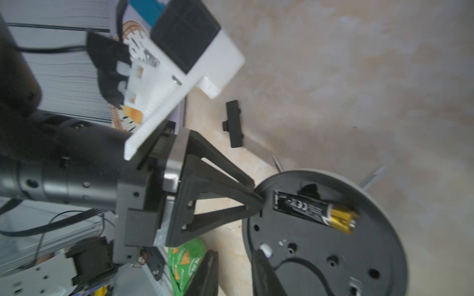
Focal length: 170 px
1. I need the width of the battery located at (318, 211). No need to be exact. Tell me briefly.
Approximately 0.02 m.
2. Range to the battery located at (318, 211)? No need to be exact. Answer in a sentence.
I'd say 0.12 m.
